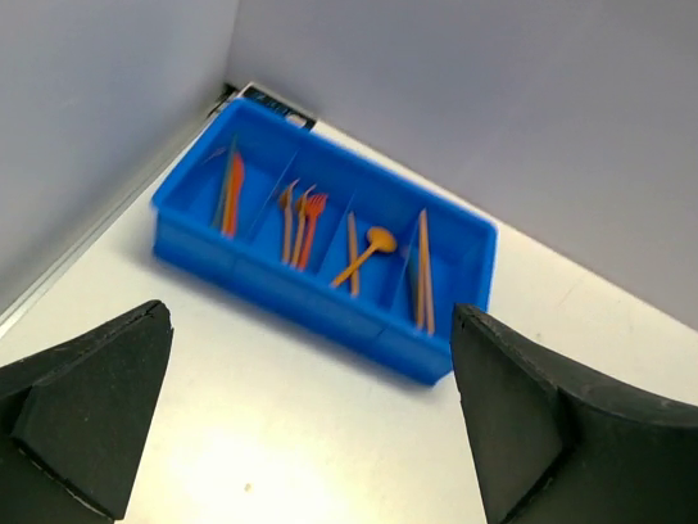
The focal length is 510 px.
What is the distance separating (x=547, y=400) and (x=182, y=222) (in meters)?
0.421

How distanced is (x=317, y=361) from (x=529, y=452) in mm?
436

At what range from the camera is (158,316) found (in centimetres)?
13.8

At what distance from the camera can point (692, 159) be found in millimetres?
607

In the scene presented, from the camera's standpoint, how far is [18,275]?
45.0cm

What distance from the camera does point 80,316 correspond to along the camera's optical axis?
1.493 ft

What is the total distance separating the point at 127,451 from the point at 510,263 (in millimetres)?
652

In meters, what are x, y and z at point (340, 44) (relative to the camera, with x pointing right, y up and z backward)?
(-0.011, 0.281, -0.646)

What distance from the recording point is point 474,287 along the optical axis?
1.832 feet

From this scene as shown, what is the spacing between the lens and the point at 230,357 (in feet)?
1.595

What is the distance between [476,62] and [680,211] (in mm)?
325

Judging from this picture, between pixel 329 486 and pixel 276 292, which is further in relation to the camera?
pixel 276 292

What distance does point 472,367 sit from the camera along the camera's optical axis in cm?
12.7

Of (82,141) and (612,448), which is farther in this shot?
(82,141)

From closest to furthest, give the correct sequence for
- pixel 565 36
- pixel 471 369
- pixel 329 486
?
pixel 471 369, pixel 329 486, pixel 565 36

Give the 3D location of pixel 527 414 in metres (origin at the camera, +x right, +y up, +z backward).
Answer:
(0.032, -0.027, -0.093)

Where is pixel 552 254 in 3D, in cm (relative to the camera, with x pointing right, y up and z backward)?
(29.7, 1.1, -74.9)

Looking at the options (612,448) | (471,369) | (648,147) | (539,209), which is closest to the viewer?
(612,448)

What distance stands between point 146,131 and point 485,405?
1.858 feet

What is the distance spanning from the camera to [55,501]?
8.7 centimetres

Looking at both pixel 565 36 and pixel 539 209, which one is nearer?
pixel 565 36

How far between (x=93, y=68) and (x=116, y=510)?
0.415m

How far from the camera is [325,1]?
614 mm
